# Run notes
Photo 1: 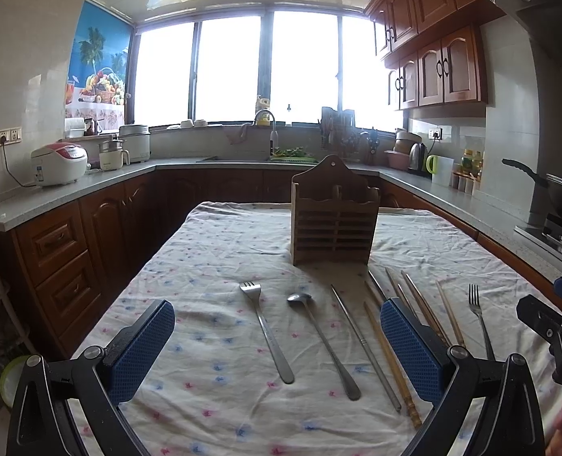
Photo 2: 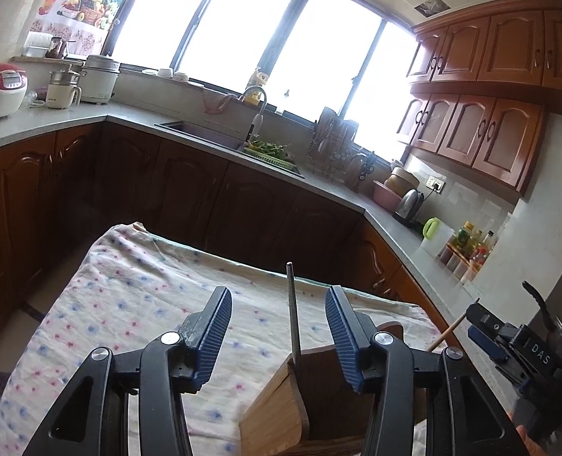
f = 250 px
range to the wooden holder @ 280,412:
14.5 cm.
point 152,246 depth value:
39.6 cm.
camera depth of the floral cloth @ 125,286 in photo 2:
30.3 cm.
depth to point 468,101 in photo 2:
92.5 cm.
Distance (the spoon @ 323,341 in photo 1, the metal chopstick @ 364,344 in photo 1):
4.8 cm.
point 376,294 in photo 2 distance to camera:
92.4 cm.
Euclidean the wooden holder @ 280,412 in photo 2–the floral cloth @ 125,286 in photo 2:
27.7 cm.
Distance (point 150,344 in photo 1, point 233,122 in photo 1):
218.5 cm.
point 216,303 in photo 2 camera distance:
10.0 cm.
